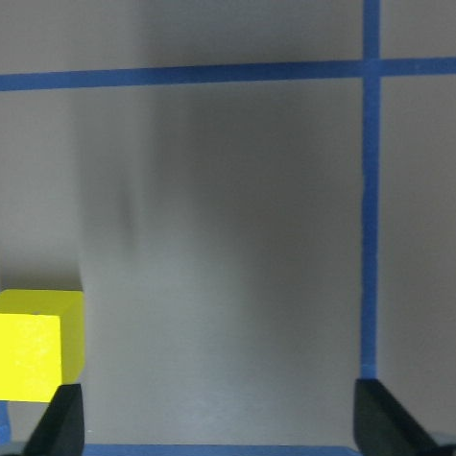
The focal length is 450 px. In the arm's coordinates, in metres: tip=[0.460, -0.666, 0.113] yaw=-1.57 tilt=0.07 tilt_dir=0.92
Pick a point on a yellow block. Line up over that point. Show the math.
Yellow block: at (26, 333)
Going straight down, the gripper lands at: (212, 308)
Gap right in the picture ≈ -0.100 m
Gap up in the picture ≈ 0.000 m
Picture right, in the arm's axes = (cos(yaw), sin(yaw)) = (cos(-1.57), sin(-1.57)) = (0.001, -1.000)
Picture up, in the arm's axes = (-sin(yaw), cos(yaw)) = (1.000, 0.001)
Move = gap right · picture right + gap up · picture up = -0.100 · (0.001, -1.000) + 0.000 · (1.000, 0.001) = (0.000, 0.100) m
Goal = tip + move = (0.460, -0.666) + (0.000, 0.100) = (0.460, -0.566) m
Distance to move = √(0.000² + 0.100²) = 0.100 m
Lined up before the move (within 0.02 m)? 0.100 ≥ 0.02, so no
